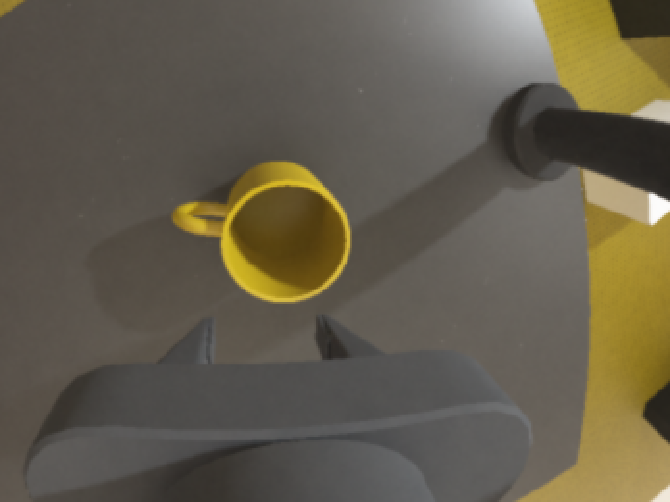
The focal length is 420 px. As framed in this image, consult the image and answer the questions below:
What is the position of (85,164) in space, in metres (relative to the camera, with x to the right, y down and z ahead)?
(-0.198, -0.067, 0.285)

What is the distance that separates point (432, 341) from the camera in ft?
1.349

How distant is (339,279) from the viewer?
365 mm

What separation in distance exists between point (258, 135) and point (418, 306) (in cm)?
21.5

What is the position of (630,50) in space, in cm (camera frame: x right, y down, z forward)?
(119.3, -69.1, 121.5)

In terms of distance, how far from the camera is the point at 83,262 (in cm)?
31.3

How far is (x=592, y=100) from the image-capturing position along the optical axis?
123.9 centimetres

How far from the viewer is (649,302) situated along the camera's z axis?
5.504 ft

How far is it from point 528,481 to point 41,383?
70.5cm

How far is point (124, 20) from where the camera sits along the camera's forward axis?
0.253 m

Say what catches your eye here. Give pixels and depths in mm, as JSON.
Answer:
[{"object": "mug", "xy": [276, 231], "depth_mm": 334}]

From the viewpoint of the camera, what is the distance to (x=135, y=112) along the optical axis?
28.1 centimetres

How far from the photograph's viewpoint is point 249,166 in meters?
0.315
